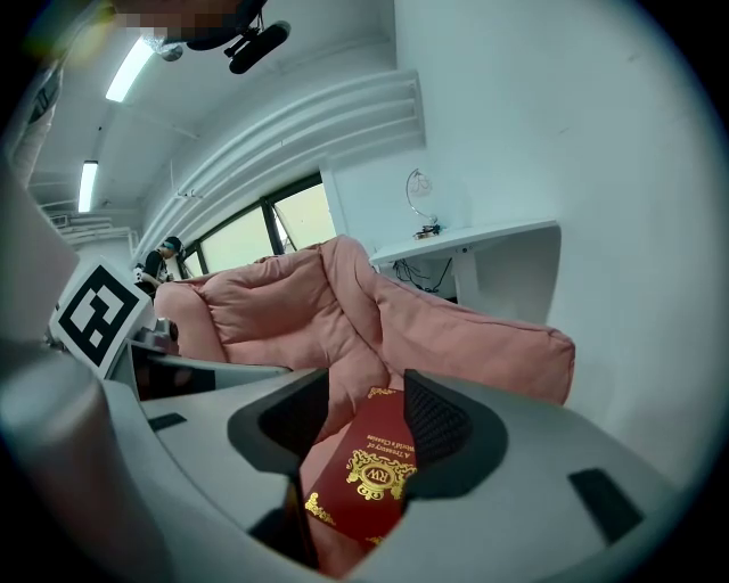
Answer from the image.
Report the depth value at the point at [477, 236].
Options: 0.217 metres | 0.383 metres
0.383 metres
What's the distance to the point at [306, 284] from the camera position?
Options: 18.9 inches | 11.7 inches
18.9 inches
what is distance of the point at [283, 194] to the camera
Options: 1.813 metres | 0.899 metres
1.813 metres
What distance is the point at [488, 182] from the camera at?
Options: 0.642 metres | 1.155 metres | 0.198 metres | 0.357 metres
0.642 metres
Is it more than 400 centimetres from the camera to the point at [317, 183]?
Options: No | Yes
No
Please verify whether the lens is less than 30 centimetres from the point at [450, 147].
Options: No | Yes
No
